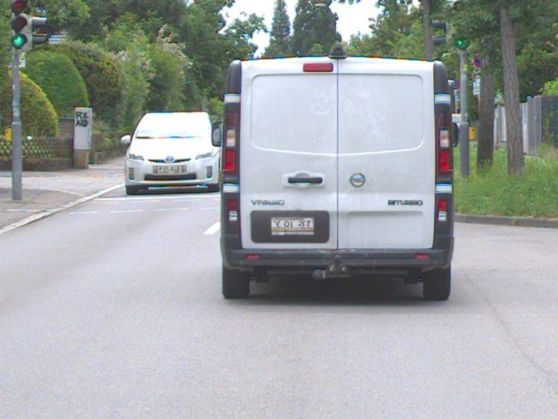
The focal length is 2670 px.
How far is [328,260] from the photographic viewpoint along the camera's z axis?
20175mm

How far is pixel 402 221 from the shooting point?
20259 mm

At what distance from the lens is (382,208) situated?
20.2 metres

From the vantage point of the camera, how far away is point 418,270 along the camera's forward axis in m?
20.2

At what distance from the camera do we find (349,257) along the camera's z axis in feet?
66.5

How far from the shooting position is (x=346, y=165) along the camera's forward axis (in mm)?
20253
